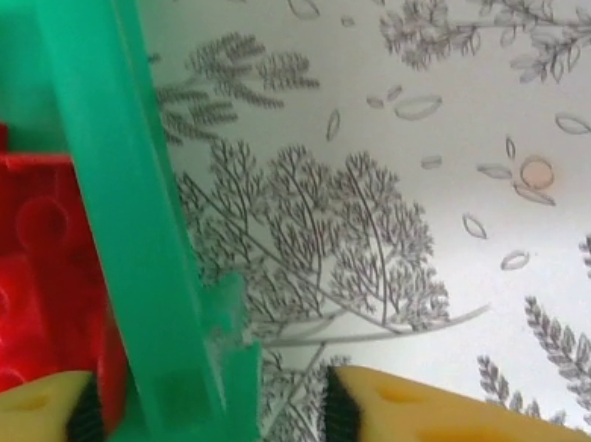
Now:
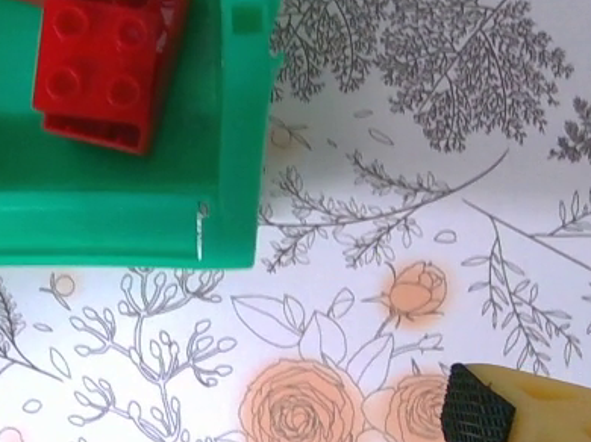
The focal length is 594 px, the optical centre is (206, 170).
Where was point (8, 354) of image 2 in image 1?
out of view
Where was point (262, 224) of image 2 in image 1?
out of view
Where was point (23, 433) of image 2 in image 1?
out of view
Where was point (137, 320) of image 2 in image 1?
out of view
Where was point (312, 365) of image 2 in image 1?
out of view
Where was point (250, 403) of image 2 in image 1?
out of view
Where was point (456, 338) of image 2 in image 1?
out of view
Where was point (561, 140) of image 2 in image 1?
out of view
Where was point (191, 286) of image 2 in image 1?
out of view
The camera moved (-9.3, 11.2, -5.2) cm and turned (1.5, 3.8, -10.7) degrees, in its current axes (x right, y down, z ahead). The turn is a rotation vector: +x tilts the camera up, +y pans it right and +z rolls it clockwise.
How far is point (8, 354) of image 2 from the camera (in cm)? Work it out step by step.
Match in image 1: out of view, so can't triangulate
Depth ≈ 20.0 cm
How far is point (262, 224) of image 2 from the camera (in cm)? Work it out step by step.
Match in image 1: out of view, so can't triangulate
Depth ≈ 19.8 cm
